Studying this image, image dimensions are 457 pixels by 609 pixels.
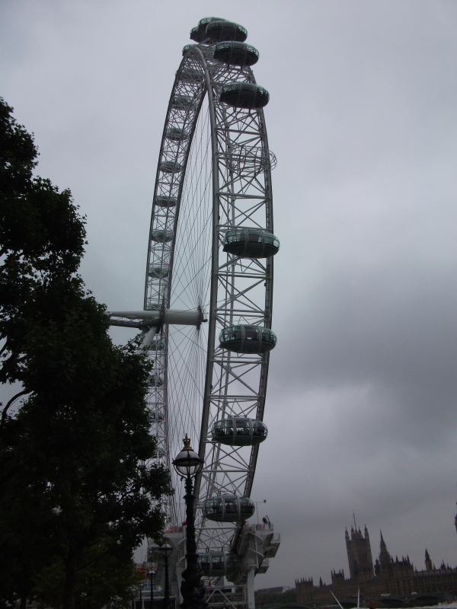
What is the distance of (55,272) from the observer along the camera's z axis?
16.3 meters

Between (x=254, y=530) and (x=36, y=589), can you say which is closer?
(x=36, y=589)

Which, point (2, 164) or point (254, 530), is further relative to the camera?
point (254, 530)

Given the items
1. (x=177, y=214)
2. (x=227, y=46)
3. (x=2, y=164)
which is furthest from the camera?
(x=177, y=214)

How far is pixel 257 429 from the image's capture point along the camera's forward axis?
122ft

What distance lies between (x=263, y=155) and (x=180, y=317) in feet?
39.3

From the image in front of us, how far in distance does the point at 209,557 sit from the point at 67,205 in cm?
3324

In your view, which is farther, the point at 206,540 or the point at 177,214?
the point at 177,214

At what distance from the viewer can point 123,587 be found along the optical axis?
38.9m

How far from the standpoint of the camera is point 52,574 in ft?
123

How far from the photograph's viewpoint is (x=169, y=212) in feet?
187

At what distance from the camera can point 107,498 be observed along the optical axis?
21984 millimetres

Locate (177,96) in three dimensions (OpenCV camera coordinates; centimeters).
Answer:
(-415, -1680, 5150)

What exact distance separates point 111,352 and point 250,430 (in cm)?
2223

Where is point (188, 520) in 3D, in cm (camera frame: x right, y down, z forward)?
(-82, 445, 1316)

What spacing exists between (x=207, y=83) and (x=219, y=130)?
12.1 feet

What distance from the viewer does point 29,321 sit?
46.9 feet

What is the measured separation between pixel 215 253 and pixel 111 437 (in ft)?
62.6

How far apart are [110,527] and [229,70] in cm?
3208

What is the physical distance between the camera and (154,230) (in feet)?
189

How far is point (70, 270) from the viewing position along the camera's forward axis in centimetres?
1669

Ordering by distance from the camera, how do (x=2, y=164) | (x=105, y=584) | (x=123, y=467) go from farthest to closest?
1. (x=105, y=584)
2. (x=123, y=467)
3. (x=2, y=164)

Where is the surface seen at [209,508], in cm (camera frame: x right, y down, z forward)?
(-112, 1223, 3819)
